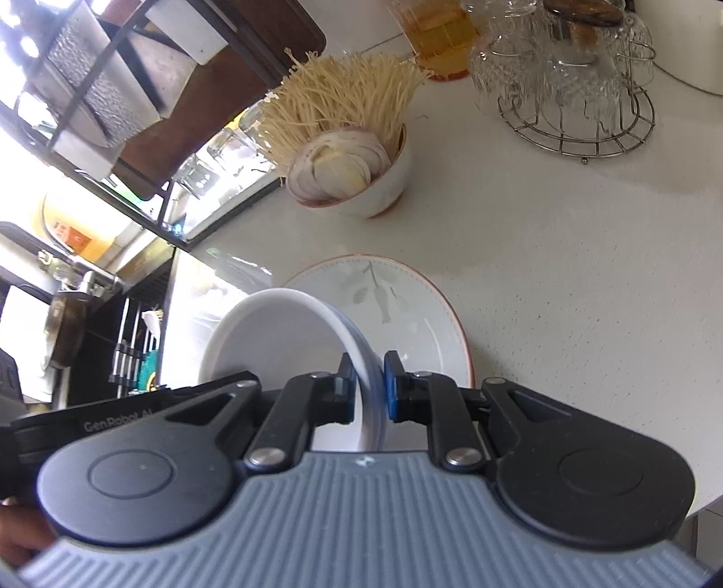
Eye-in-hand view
[request] Give a pixel on a bowl, and its distance along the optical axis in m.
[reply] 280,334, 0.181 m
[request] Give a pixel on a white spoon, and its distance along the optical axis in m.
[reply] not in view
[request] Camera-to-surface at 230,55 range?
[reply] 0.316 m
[request] Please compare the surface at 482,209 and the surface at 606,356 and say which is nearer to the camera.
[reply] the surface at 606,356
